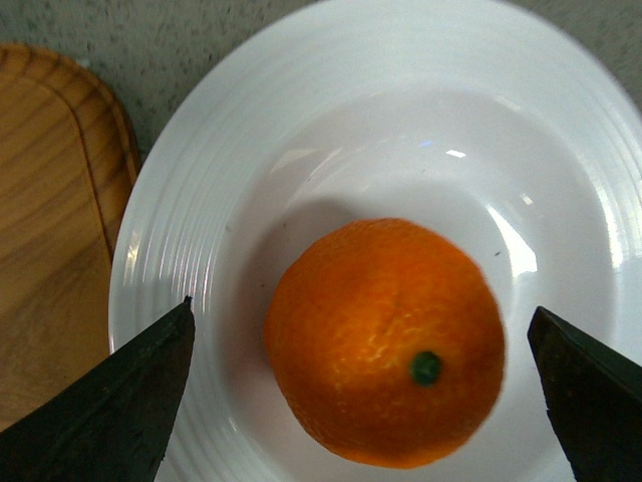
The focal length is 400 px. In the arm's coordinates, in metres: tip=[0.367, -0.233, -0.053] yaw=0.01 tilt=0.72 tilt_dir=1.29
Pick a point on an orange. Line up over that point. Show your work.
Orange: at (385, 340)
Going straight down, the gripper lands at: (361, 319)
Offset right in the picture ≈ 0.002 m
Offset up in the picture ≈ -0.004 m
Picture right, in the arm's axes = (cos(yaw), sin(yaw)) = (cos(0.01), sin(0.01)) = (1.000, 0.010)
Picture up, in the arm's axes = (-sin(yaw), cos(yaw)) = (-0.010, 1.000)
Move = offset right · picture right + offset up · picture up = 0.002 · (1.000, 0.010) + (-0.004) · (-0.010, 1.000) = (0.002, -0.004) m
Target = tip + move = (0.367, -0.233) + (0.002, -0.004) = (0.369, -0.237) m
Length of the move = √(0.002² + (-0.004)²) = 0.004 m
Lined up already (within 0.02 m)? 0.004 < 0.02, so yes
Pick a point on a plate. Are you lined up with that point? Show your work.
Plate: at (401, 121)
Going straight down, the gripper lands at: (361, 319)
Offset right in the picture ≈ 0.027 m
Offset up in the picture ≈ 0.073 m
Picture right, in the arm's axes = (cos(yaw), sin(yaw)) = (cos(0.01), sin(0.01)) = (1.000, 0.010)
Picture up, in the arm's axes = (-sin(yaw), cos(yaw)) = (-0.010, 1.000)
Move = offset right · picture right + offset up · picture up = 0.027 · (1.000, 0.010) + 0.073 · (-0.010, 1.000) = (0.026, 0.073) m
Target = tip + move = (0.367, -0.233) + (0.026, 0.073) = (0.393, -0.160) m
Length of the move = √(0.026² + 0.073²) = 0.077 m
Lined up (within 0.02 m)? 0.077 ≥ 0.02, so no
